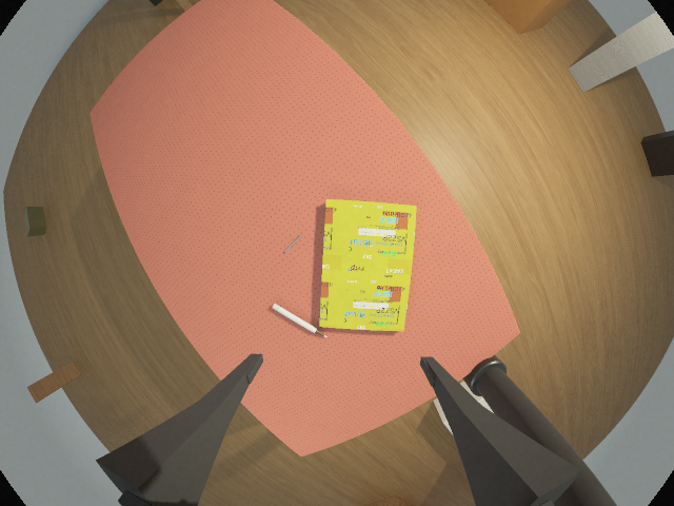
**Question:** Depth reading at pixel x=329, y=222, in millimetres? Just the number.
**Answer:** 387

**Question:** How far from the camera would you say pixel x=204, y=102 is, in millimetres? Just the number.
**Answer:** 386

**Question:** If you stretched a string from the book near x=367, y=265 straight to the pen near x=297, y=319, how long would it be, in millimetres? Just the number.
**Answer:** 151

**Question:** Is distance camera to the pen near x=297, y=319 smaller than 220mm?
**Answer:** no

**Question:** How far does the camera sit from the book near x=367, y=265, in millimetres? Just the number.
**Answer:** 392

